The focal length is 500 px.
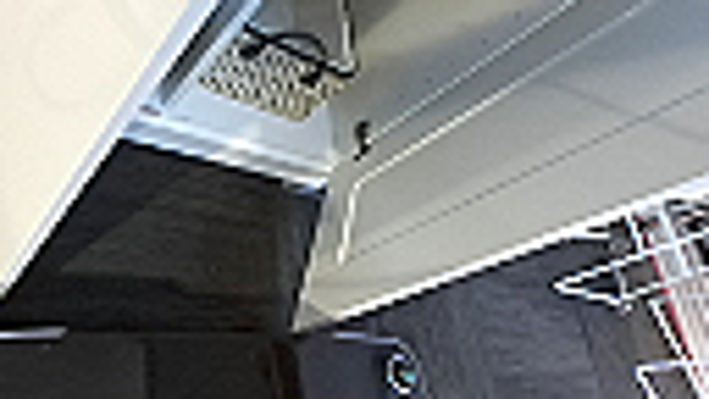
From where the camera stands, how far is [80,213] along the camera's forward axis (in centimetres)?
78.5

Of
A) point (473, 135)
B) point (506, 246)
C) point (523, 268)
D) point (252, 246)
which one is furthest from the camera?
point (523, 268)

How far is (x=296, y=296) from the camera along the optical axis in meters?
1.007

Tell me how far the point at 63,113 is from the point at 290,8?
932 mm

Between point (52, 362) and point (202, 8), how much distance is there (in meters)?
0.386

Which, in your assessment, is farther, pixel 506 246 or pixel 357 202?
pixel 357 202

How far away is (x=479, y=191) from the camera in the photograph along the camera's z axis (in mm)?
703

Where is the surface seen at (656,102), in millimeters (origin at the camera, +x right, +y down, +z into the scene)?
(331, -106, 547)

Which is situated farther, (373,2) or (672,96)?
(373,2)

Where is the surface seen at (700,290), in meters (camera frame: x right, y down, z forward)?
(2.000, 0.529, 2.841)

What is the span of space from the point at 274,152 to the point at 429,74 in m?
0.341

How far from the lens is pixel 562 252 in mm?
1885

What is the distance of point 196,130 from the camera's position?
90.8 centimetres

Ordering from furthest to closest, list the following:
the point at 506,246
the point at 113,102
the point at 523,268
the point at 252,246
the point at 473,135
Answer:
the point at 523,268
the point at 252,246
the point at 473,135
the point at 506,246
the point at 113,102

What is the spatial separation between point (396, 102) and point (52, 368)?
2.460ft

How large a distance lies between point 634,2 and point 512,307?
3.463 feet

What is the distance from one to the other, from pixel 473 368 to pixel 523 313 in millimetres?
350

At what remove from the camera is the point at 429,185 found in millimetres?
805

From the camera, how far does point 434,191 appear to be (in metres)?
0.784

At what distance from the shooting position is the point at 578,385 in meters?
1.595

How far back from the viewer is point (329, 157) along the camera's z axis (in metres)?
1.117

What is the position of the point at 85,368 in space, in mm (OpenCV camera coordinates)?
(-256, 161, 466)

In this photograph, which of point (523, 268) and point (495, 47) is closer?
point (495, 47)
